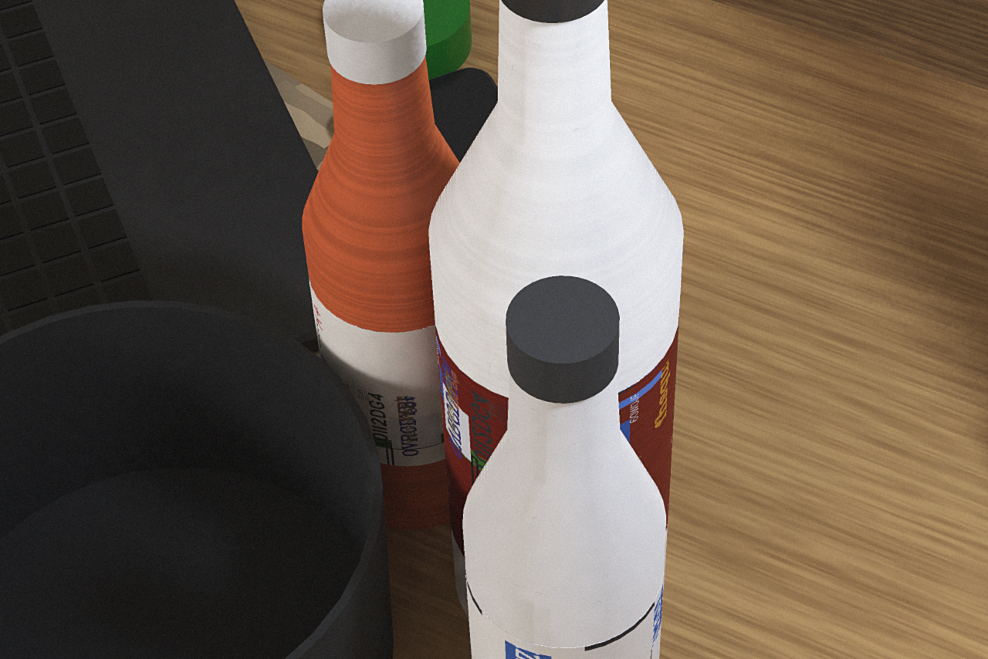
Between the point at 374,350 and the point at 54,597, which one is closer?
the point at 374,350

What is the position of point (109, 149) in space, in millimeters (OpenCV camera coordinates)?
(-161, -75, 939)

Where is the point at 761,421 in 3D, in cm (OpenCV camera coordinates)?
(10.2, 3.5, 85.5)

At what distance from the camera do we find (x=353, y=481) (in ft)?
2.559

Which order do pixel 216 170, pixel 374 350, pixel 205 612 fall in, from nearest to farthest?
pixel 374 350, pixel 205 612, pixel 216 170

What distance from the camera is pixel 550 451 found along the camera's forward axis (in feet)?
2.006

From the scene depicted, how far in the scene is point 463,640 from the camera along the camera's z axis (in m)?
0.798

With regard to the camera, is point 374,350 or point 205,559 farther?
point 205,559

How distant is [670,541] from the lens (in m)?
0.822

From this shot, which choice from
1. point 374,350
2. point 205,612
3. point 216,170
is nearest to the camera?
point 374,350

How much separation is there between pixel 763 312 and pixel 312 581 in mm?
213

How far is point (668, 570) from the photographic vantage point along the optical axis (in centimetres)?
81.4

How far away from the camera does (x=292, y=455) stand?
0.815 metres

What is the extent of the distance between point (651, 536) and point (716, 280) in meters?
0.266

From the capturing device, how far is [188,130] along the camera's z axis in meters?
0.944

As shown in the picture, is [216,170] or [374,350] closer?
[374,350]

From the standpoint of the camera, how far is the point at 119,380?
2.634 ft

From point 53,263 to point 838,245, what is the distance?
1.036 ft

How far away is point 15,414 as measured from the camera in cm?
79.3

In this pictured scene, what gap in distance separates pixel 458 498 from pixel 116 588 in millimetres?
145

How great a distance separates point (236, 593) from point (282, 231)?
16.7 centimetres

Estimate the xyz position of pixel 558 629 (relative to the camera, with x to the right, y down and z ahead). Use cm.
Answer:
(1.9, 8.7, 65.4)
